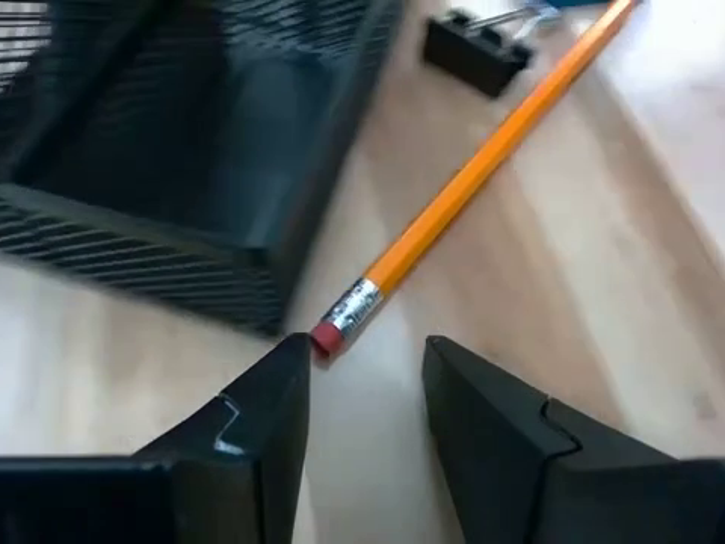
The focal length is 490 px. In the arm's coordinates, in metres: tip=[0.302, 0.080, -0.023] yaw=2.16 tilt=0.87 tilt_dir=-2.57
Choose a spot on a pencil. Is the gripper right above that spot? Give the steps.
Pencil: at (481, 157)
Where the gripper would land: (377, 362)
Gap right in the image: about 0.030 m
Gap up in the image: about 0.054 m
Image right, in the arm's axes = (cos(yaw), sin(yaw)) = (cos(2.16), sin(2.16)) = (-0.556, 0.831)
Image up, in the arm's axes = (-sin(yaw), cos(yaw)) = (-0.831, -0.556)
Move = gap right * image right + gap up * image up = 0.030 * (-0.556, 0.831) + 0.054 * (-0.831, -0.556) = (-0.062, -0.005) m
New position = tip + move = (0.302, 0.080) + (-0.062, -0.005) = (0.240, 0.075) m
Length of the move = sqrt((-0.062)^2 + (-0.005)^2) = 0.062 m
Lined up (within 0.02 m)? 0.062 >= 0.02, so no
